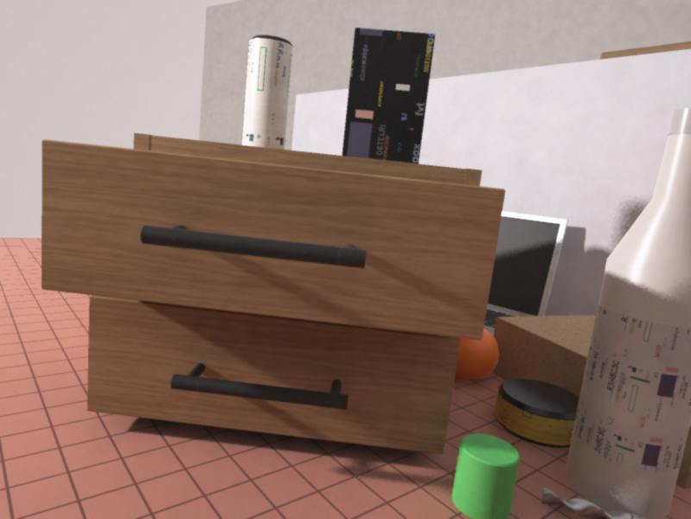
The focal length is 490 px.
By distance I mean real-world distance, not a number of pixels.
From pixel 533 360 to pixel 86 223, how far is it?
0.483 m

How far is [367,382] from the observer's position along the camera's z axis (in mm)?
386

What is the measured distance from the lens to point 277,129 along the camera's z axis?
591 mm

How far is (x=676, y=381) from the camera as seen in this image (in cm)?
34.5

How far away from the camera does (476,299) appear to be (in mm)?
313

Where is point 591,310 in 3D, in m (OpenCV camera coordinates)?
(0.443, 0.091, 0.877)

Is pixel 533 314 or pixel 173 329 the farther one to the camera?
pixel 533 314

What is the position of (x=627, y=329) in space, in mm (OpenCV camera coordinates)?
(206, 52, 356)

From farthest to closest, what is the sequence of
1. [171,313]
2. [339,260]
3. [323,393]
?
1. [171,313]
2. [323,393]
3. [339,260]

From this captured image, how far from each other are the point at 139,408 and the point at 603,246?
78.9cm

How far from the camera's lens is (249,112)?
0.587 m

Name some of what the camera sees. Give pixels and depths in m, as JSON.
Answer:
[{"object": "box", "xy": [387, 94], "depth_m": 0.496}, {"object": "cylinder", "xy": [485, 477], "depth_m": 0.336}, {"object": "can", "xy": [267, 92], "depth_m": 0.577}]

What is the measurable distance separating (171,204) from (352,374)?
7.39 inches

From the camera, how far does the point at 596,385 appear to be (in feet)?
1.238

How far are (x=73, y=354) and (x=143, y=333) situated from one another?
8.74 inches

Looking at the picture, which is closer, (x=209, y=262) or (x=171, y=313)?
(x=209, y=262)

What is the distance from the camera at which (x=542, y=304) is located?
2.851 ft

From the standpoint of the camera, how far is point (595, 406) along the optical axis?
37.7cm
